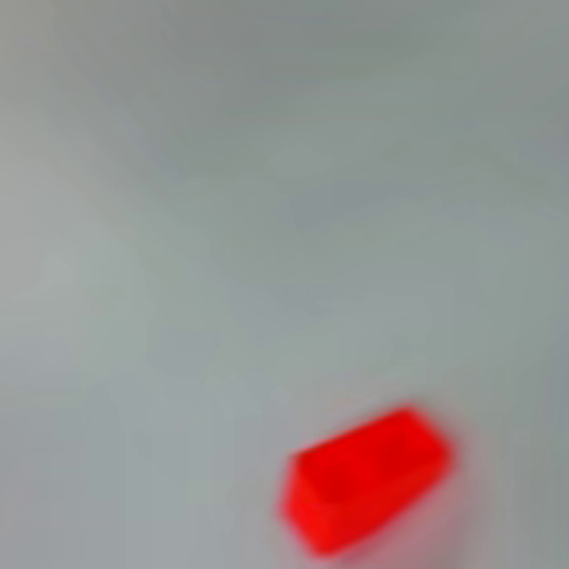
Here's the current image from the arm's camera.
Give me the depth of the red block. Give it in centimeters. Leave out the unit.
28.3
Ignore everything else; how wide is the red block, in centimeters? Leave out the unit.
2.1
Measure the red block for me, longest side. Give it in centimeters. Leave out the unit.
3.9
